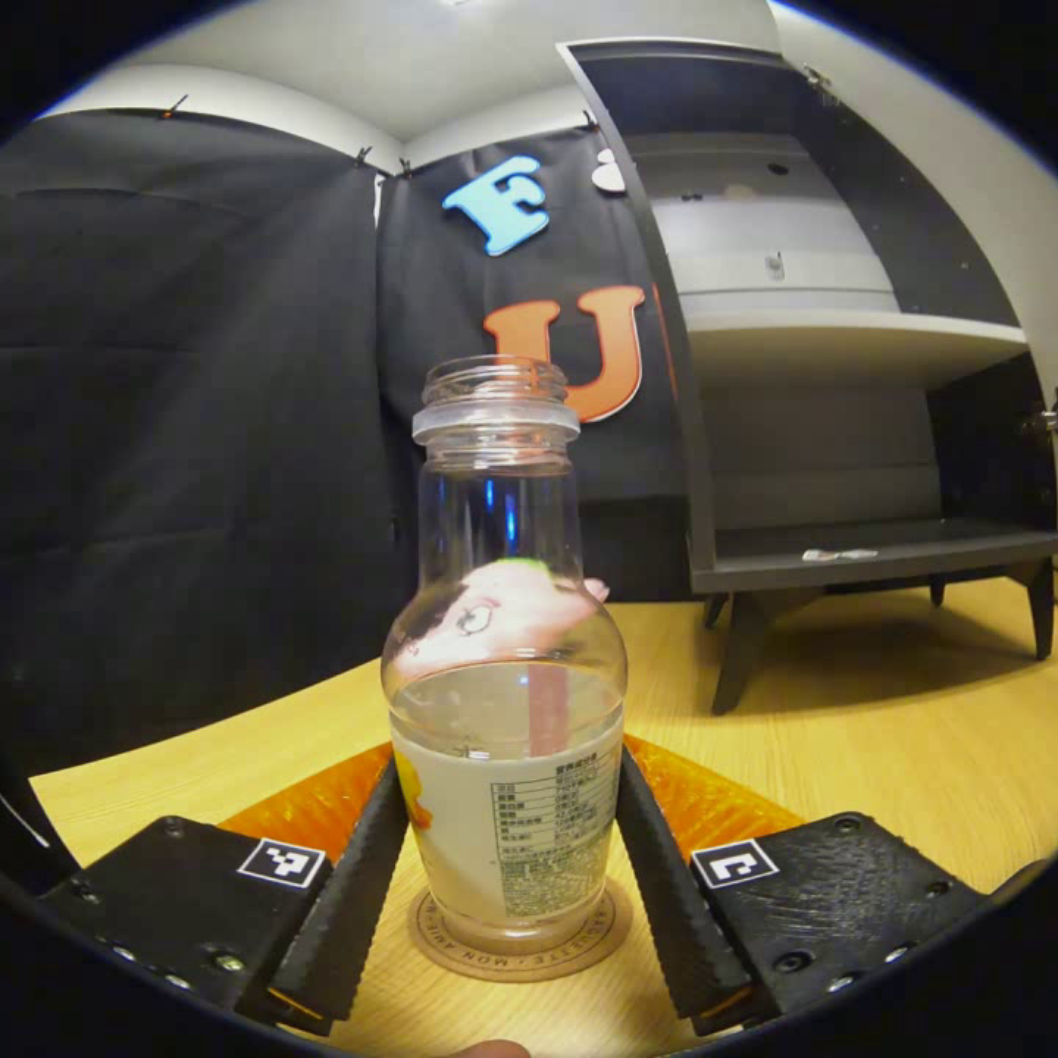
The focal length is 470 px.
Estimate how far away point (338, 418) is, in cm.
79.3
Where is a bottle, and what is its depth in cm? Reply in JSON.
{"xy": [506, 651], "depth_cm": 9.4}
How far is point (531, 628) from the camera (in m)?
0.096
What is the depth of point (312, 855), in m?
0.066
